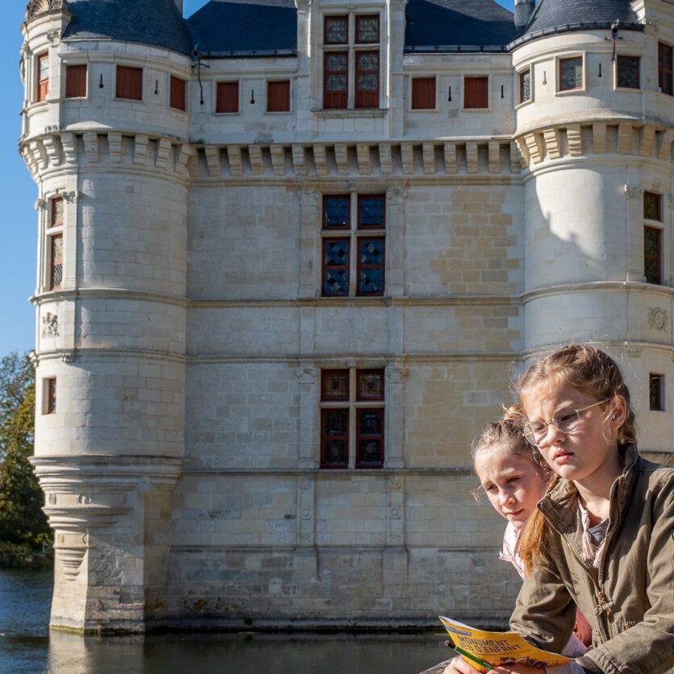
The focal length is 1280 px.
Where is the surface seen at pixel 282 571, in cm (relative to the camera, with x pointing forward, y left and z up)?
(1978, 85, -362)

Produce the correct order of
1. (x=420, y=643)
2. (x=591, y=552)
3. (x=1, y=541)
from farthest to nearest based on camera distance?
(x=1, y=541) > (x=420, y=643) > (x=591, y=552)

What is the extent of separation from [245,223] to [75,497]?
508 centimetres

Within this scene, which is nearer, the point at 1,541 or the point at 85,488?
the point at 85,488

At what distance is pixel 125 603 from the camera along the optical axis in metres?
19.1

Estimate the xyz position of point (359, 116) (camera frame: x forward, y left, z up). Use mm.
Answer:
(20372, -363, 3497)

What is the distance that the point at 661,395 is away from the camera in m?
19.5

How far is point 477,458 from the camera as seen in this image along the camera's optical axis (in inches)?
143

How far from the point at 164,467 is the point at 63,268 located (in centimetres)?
346

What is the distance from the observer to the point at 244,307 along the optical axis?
66.9ft

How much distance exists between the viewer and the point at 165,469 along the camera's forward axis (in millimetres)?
19647

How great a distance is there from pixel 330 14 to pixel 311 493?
7641mm

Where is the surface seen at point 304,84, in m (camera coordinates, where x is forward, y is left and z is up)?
(20.43, 0.52, 4.02)

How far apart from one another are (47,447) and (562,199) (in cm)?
875

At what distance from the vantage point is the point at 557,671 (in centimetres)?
274

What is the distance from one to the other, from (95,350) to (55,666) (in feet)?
16.7

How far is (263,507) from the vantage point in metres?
20.0

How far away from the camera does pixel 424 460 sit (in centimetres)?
1995

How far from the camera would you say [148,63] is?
790 inches

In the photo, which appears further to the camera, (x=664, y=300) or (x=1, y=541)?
(x=1, y=541)

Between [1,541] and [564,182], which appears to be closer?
[564,182]

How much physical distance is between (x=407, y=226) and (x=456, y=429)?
10.9ft

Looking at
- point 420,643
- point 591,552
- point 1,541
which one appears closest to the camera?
point 591,552
